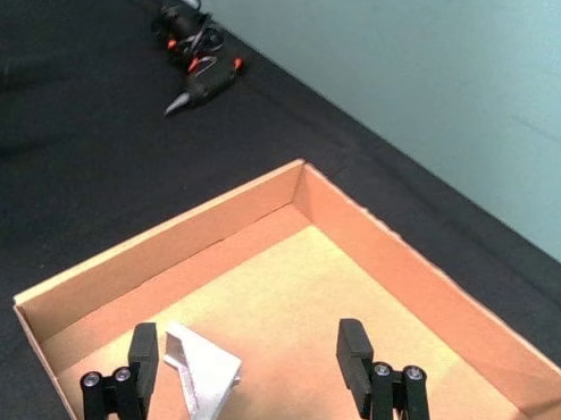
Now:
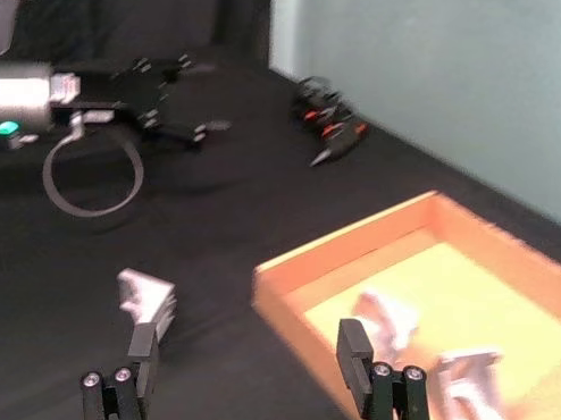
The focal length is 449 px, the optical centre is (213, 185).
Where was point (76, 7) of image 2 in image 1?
out of view
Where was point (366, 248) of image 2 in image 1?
[206, 240]
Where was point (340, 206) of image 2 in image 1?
[190, 172]
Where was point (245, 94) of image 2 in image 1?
[104, 11]
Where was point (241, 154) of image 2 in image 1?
[73, 97]
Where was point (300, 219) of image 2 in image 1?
[131, 195]
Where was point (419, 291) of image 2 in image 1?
[269, 302]
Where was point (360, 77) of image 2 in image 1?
out of view
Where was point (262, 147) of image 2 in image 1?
[107, 86]
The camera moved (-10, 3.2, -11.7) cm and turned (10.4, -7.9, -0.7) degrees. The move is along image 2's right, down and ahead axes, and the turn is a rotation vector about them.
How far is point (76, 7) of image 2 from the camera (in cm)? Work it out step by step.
In image 1: out of view, so can't triangulate
Estimated depth ≈ 81.5 cm
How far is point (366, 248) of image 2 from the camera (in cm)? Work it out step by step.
In image 1: (206, 240)
Lens distortion: small
Without the rotation = (206, 240) rotated by (-10.4, 7.9, 0.7) degrees = (268, 327)
Shift in x = 268 − 366 = -98 px
Pixels from centre = 268 − 213 = 55 px
Depth = (focal length × move right − pixels from centre × move ahead) / shift = (449 × (-10) − 55 × (-11.7)) / (-98) = (-4490 − (-643.5)) / (-98) = -3846.5 / (-98) = 39.2 cm
